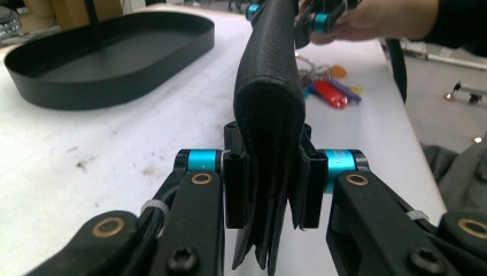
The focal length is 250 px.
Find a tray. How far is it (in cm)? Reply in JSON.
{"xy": [89, 68], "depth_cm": 30.7}
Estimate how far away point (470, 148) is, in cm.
31.7
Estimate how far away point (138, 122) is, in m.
0.23
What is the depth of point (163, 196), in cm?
7.4
